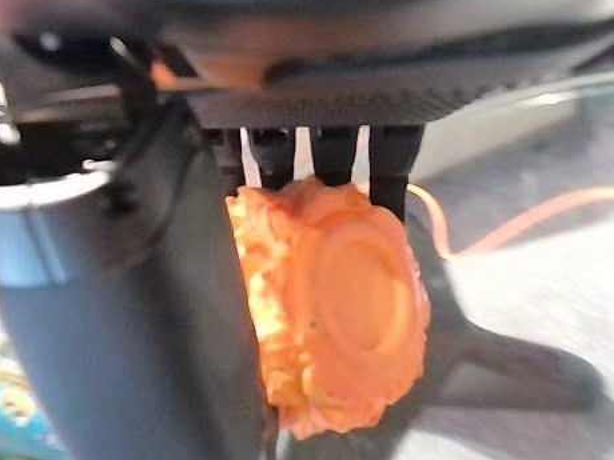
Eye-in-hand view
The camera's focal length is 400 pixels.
Quick one: depth of the spot at pixel (562, 320) (cm)? About 18.0 cm.
Relative to the camera, is the spot at pixel (287, 340) nearer than the spot at pixel (206, 126)? No.
how far past the spot at pixel (260, 338) is the spot at pixel (394, 231), depth-wise
(in cm) About 2.4 cm.
distance camera the spot at pixel (373, 384)
(in cm) About 10.8 cm.
Report the depth value at the spot at pixel (211, 402). (in cm) About 6.6 cm.
